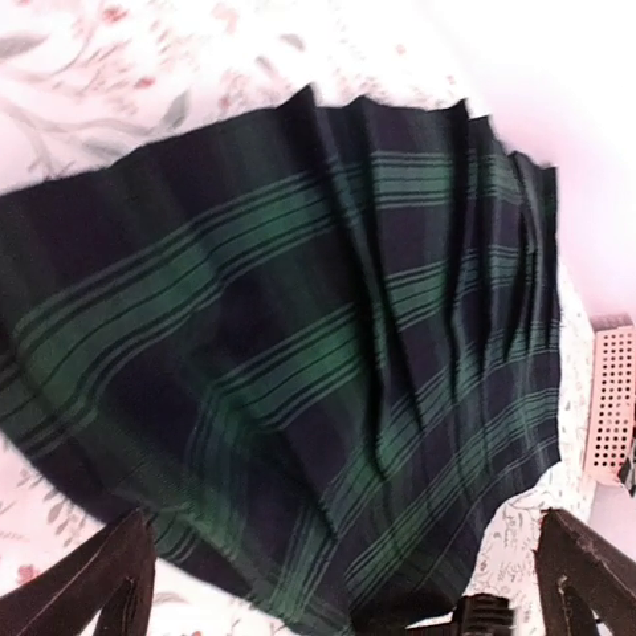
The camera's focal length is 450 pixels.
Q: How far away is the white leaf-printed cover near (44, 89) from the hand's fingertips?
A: 22 cm
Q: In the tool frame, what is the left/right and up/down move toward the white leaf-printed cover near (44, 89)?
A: 14 cm to the left, 11 cm up
